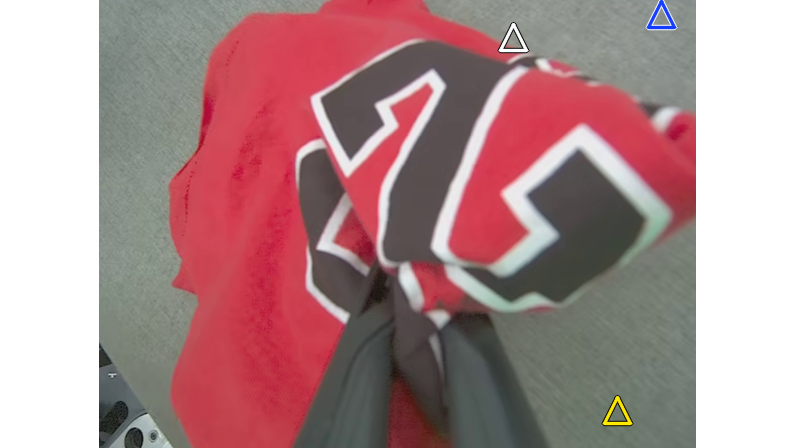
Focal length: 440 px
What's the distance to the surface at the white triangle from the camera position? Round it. 0.21 metres
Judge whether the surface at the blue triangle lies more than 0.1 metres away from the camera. yep
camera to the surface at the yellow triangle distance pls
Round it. 0.17 metres
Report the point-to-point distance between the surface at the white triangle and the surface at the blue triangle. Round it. 0.07 metres
